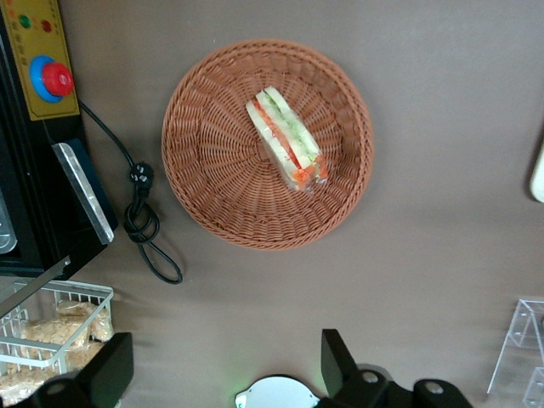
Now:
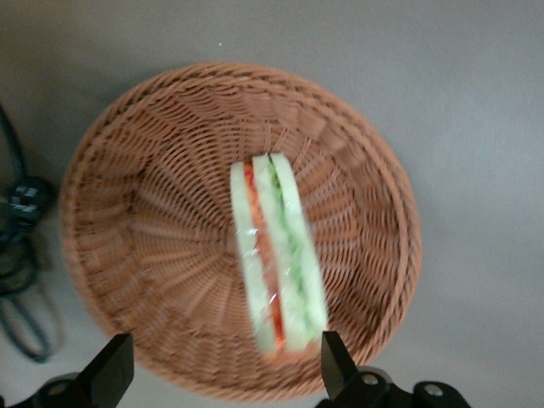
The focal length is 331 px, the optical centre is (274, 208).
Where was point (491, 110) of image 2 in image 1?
[381, 12]
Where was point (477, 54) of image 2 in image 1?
out of view
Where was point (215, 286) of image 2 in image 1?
[263, 185]
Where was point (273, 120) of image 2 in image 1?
[259, 70]
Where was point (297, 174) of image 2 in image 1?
[284, 95]
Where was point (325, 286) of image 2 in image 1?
[327, 158]
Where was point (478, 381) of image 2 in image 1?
[451, 186]
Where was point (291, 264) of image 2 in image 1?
[292, 133]
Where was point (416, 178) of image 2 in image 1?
[354, 70]
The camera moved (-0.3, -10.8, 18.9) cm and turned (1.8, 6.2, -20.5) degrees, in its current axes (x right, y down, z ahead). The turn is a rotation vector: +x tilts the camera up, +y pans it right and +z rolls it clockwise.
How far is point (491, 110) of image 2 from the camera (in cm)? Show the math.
In image 1: (381, 12)
Lens distortion: small
With the camera's turn undone = (381, 12) rotated by (-1.8, -6.2, 20.5) degrees = (398, 73)
Parallax in x = 398 - 491 = -93 px
Pixels from centre = 398 - 274 = 124 px
Depth = (focal length * move right - pixels from centre * move ahead) / parallax = (331 * (-0.3) - 124 * 18.9) / (-93) = (-99.3 - 2343.6) / (-93) = -2442.9 / (-93) = 26.3 cm
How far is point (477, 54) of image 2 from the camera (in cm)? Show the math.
In image 1: out of view, so can't triangulate
Depth by eye: about 25.5 cm
